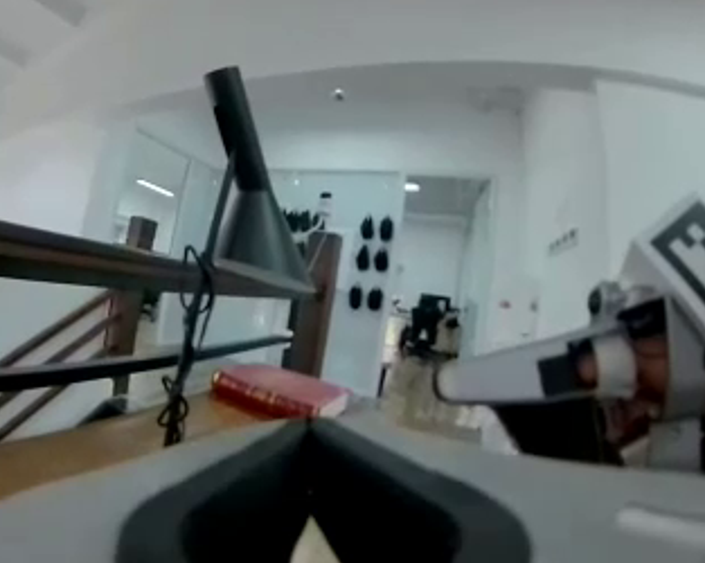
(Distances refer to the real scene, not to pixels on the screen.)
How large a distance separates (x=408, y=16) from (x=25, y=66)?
5.172 metres

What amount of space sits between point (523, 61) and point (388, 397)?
3408mm

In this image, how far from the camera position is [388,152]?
3.603 meters

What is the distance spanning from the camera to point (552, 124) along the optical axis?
2.257 m

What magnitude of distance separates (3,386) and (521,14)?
93.47 inches

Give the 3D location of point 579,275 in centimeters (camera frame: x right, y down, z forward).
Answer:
(117.4, -1.2, 164.3)

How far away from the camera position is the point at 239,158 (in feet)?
1.240

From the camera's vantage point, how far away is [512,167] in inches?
133.80

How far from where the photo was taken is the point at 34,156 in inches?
109.43

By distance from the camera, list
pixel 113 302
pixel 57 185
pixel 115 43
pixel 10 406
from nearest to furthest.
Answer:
pixel 10 406 < pixel 113 302 < pixel 115 43 < pixel 57 185

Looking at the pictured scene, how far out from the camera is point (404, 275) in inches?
289.60

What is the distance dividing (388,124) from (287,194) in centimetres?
142.0

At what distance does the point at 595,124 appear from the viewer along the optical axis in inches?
57.28

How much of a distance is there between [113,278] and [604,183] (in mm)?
1840

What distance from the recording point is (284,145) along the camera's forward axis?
3.837 m

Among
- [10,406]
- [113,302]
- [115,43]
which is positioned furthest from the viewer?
[115,43]

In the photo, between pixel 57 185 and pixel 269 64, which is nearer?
pixel 269 64

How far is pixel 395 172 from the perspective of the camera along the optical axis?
359.8cm

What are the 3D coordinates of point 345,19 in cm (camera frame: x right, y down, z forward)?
(0.9, -152.0, 166.1)

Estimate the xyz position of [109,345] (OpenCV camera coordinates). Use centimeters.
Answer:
(-158.7, 46.2, 189.8)

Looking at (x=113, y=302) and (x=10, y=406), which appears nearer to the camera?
(x=10, y=406)

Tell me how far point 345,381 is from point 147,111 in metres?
3.247
